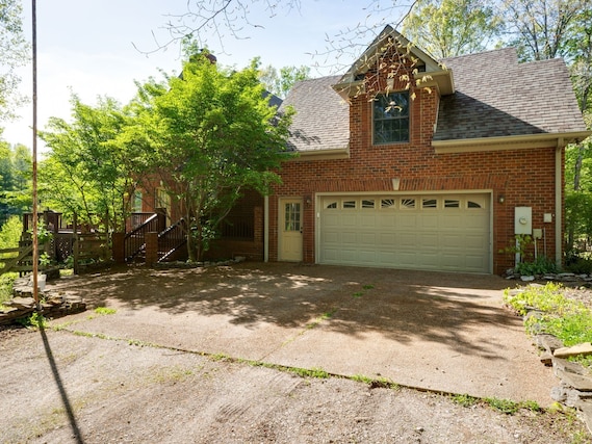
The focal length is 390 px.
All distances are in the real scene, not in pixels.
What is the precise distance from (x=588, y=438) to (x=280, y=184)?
974cm

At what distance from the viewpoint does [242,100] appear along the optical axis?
9.54m

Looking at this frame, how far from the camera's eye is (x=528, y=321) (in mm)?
4958

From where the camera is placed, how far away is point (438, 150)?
9901 mm

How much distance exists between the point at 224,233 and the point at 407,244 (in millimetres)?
6839

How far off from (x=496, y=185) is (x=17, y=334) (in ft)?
32.0

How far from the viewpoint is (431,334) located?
4833 mm

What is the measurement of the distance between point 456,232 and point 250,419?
845 cm

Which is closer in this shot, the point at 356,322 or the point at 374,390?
the point at 374,390

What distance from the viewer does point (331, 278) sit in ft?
29.7

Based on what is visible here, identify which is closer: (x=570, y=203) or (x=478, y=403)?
(x=478, y=403)

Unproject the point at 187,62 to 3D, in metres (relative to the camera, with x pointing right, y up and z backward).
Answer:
(-2.84, 4.17, -10.06)

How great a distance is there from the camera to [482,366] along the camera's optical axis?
3774mm

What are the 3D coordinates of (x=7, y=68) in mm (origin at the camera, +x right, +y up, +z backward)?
(-9268, 4954, -12151)

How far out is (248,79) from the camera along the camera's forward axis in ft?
33.1

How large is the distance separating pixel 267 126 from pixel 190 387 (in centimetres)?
804

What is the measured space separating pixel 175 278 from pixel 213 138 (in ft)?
11.6

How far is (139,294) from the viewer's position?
7.30m

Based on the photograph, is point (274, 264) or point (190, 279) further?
point (274, 264)

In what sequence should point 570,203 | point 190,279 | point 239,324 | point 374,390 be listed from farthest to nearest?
1. point 570,203
2. point 190,279
3. point 239,324
4. point 374,390

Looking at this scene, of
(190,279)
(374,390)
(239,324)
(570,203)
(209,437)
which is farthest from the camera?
(570,203)

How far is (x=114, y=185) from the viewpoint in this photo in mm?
11584

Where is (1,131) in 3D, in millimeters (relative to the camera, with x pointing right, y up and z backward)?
(-9534, 2933, -12228)
